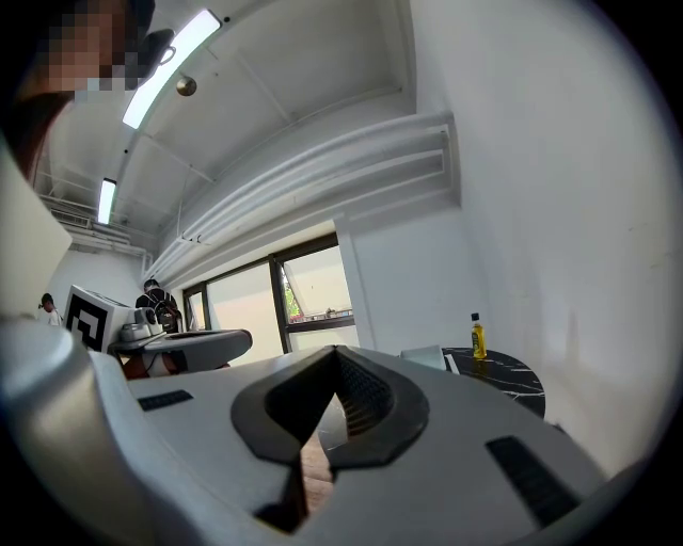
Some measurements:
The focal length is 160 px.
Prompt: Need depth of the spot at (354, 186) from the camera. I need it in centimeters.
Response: approx. 133.9 cm

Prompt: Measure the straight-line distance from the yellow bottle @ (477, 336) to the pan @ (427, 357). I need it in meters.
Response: approx. 0.261 m

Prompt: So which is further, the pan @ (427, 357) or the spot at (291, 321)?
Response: the spot at (291, 321)

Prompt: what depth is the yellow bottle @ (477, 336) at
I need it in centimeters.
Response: approx. 54.1 cm

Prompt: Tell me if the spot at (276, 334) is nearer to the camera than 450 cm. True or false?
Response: true

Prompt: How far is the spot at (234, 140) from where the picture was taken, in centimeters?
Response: approx. 158.3 cm

